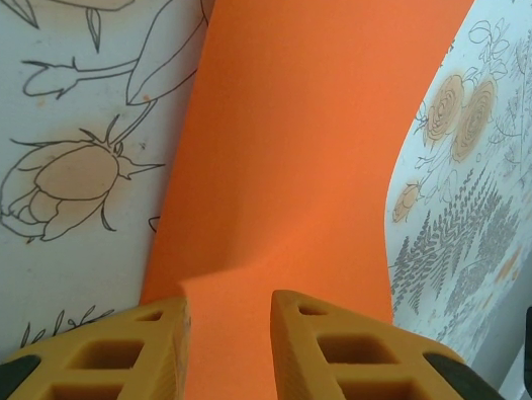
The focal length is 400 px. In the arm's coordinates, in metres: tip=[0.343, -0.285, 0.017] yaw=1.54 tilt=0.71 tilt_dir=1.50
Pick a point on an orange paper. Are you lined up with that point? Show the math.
Orange paper: at (339, 15)
Going straight down, the gripper lands at: (216, 300)
Offset right in the picture ≈ 0.038 m
Offset up in the picture ≈ 0.062 m
Picture right, in the arm's axes = (cos(yaw), sin(yaw)) = (cos(1.54), sin(1.54)) = (0.031, 1.000)
Picture up, in the arm's axes = (-sin(yaw), cos(yaw)) = (-1.000, 0.031)
Move = offset right × picture right + offset up × picture up = 0.038 × (0.031, 1.000) + 0.062 × (-1.000, 0.031) = (-0.061, 0.040) m
New position = tip + move = (0.343, -0.285) + (-0.061, 0.040) = (0.282, -0.245) m
Length of the move = √((-0.061)² + 0.040²) = 0.073 m
Lined up (within 0.02 m)? 0.073 ≥ 0.02, so no
